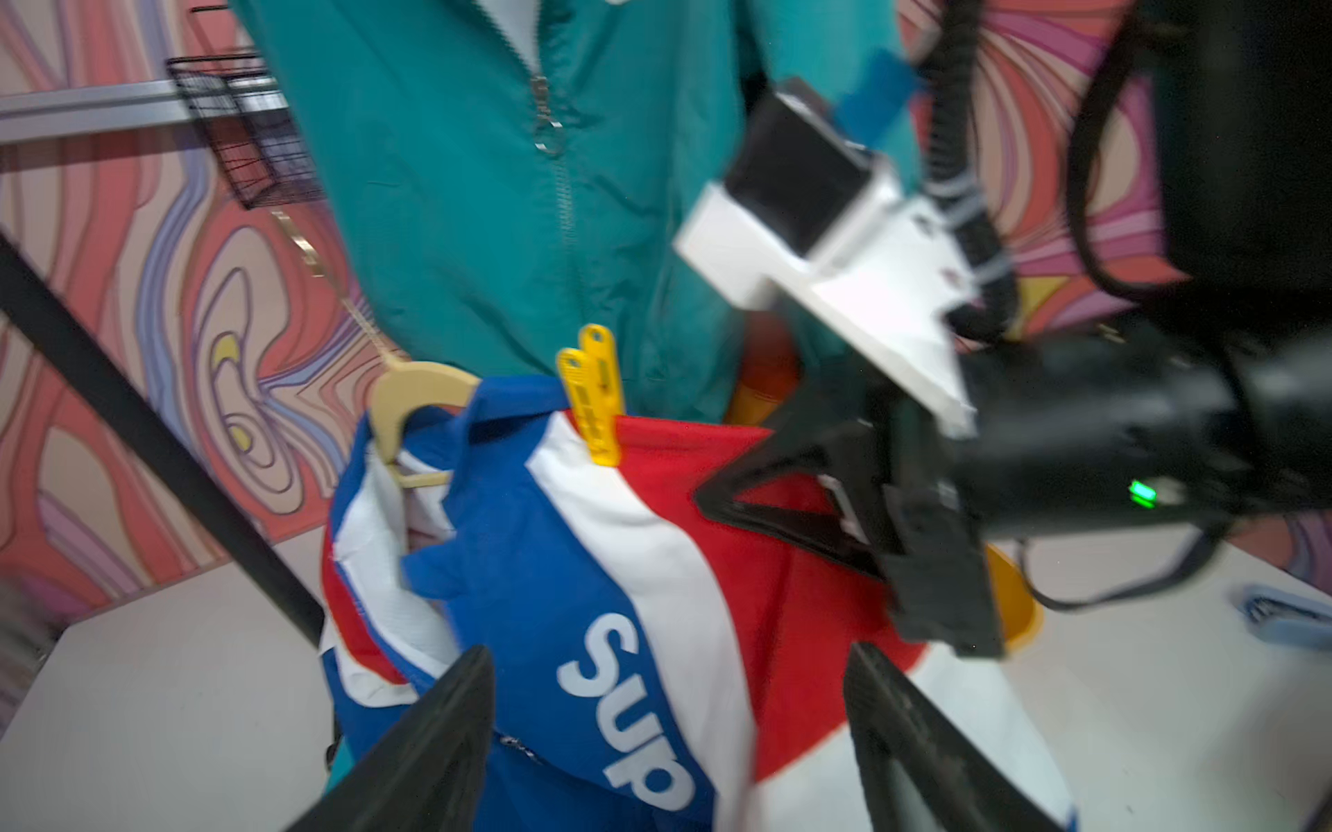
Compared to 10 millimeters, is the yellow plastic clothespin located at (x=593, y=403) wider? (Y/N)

Y

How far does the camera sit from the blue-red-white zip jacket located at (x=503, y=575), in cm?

Depth: 22.0 centimeters.

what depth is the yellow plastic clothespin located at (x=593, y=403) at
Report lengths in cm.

Its depth is about 19.3 centimeters.

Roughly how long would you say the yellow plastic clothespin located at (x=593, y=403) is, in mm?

close to 58 millimeters

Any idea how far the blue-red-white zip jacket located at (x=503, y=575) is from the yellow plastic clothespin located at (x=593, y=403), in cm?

9.3 centimeters

